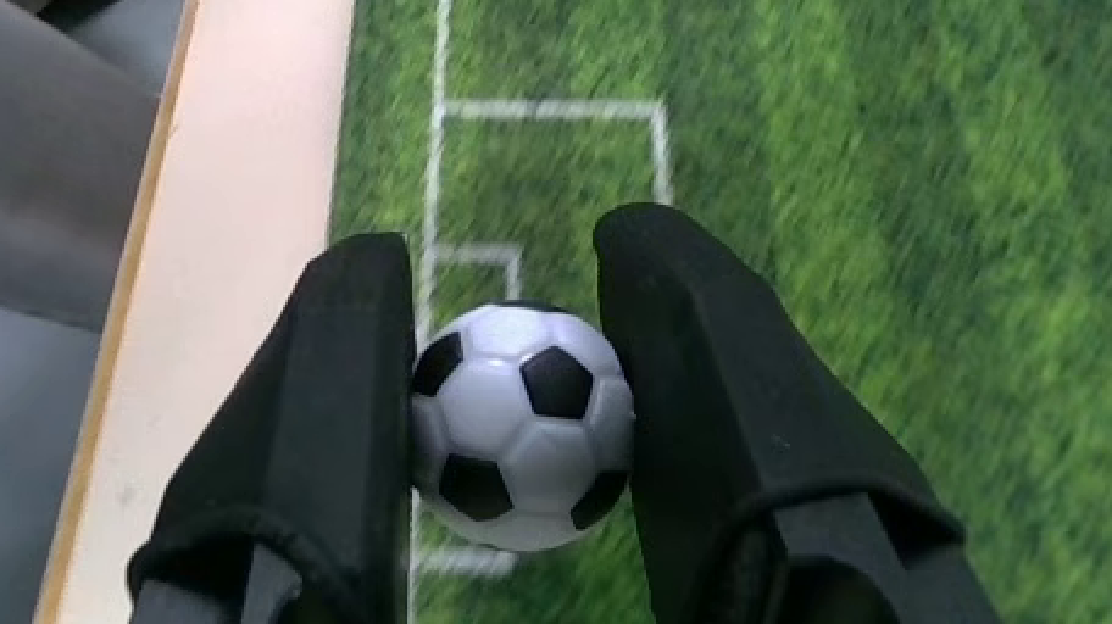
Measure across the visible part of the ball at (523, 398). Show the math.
Physical size: about 2.1 cm
Edge pixels: (523, 303), (523, 552)
Apparent size = 552 - 303 = 249 px
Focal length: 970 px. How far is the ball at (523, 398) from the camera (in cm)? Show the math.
Depth = focal length * physical size / apparent size = 970 * 2.1 / 249 = 8.2 cm
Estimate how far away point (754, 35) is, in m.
0.14
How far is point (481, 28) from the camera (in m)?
0.15
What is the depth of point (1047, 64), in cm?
13.5
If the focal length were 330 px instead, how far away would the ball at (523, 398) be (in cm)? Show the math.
Depth = focal length * physical size / apparent size = 330 * 2.1 / 249 = 2.8 cm
